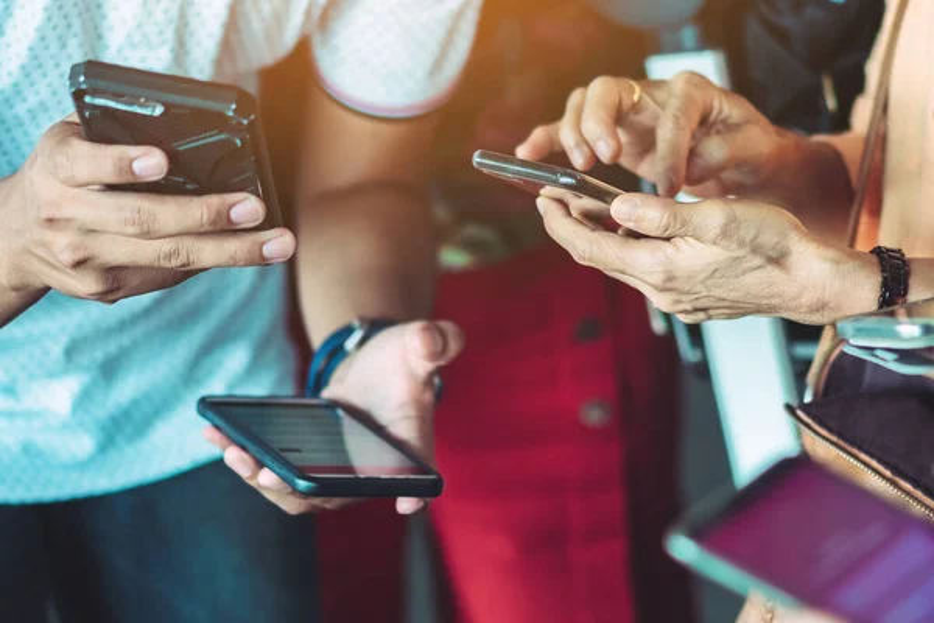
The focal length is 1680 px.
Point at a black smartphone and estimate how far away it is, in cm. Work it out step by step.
Position in the image: (323, 446)
Opposite edges: (198, 405), (441, 489)
Apparent size = √((441 - 198)² + (489 - 405)²) = 257 px
Physical size ≈ 14.3 cm
Distance from the camera = focal length · physical size / apparent size = 1680 · 14.3 / 257 = 93.5 cm
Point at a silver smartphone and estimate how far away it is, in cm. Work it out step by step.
Position in the image: (544, 176)
Opposite edges: (474, 159), (625, 193)
Apparent size = √((625 - 474)² + (193 - 159)²) = 155 px
Physical size ≈ 7.7 cm
Distance from the camera = focal length · physical size / apparent size = 1680 · 7.7 / 155 = 83.5 cm
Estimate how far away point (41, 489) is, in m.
1.00
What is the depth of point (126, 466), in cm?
102.1
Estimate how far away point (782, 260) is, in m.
0.83
